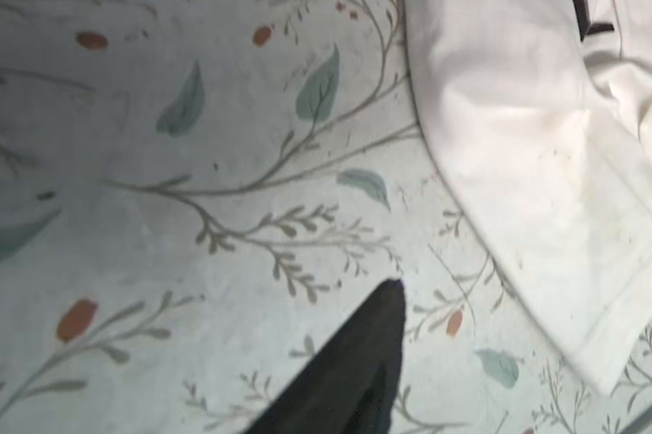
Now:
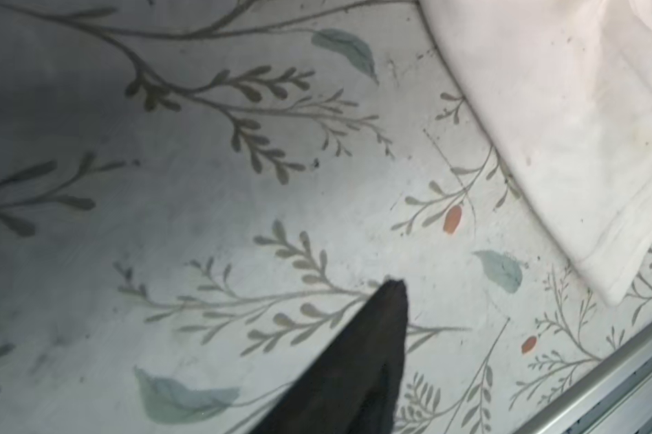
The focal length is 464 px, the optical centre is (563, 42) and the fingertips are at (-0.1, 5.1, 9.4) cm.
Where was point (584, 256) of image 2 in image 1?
[575, 350]
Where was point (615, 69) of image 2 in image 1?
[599, 172]
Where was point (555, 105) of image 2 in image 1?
[544, 211]
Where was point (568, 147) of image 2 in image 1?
[557, 249]
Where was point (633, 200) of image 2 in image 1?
[619, 295]
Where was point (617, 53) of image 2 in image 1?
[600, 158]
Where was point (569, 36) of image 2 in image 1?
[555, 149]
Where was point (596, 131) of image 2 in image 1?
[584, 231]
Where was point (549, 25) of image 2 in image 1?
[536, 140]
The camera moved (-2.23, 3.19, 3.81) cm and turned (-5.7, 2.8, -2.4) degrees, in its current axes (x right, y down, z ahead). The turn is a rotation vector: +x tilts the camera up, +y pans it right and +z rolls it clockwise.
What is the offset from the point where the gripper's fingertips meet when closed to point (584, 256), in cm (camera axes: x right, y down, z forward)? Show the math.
Same point in image 1: (575, 350)
Lens distortion: small
With the camera's turn undone = (575, 350) rotated by (5.7, -2.8, 2.4) degrees = (541, 287)
Disparity in x = 541 - 584 = -43 px
Pixels from centre = 541 - 563 = -22 px
Depth = (focal length * move right - pixels from centre * move ahead) / disparity = (464 * (-2.23) - (-22) * 3.81) / (-43) = (-1034.72 - (-83.82)) / (-43) = -950.9 / (-43) = 22.1 cm
Right of the camera: about 1.0 cm
Down from the camera: about 9.5 cm
From the fingertips = (right, down, depth) - fingertips = (1.0, 9.5, 22.1) - (-0.1, 5.1, 9.4) = (1.1, 4.4, 12.7) cm
Is that point where the fingertips would close? no
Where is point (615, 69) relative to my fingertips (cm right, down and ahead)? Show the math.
Same point in image 1: (599, 172)
Lens distortion: small, but non-square pixels can throw off triangulation
Depth: about 24.2 cm
Right of the camera = (x - centre x) * depth / focal length = (615 - 563) * 24.2 / 464 = 2.7 cm
Down from the camera = (y - centre y) * depth / focal length = (69 - 42) * 24.2 / 464 = 1.4 cm
From the fingertips = (right, down, depth) - fingertips = (2.7, 1.4, 24.2) - (-0.1, 5.1, 9.4) = (2.8, -3.7, 14.8) cm
Is that point where the fingertips would close? no
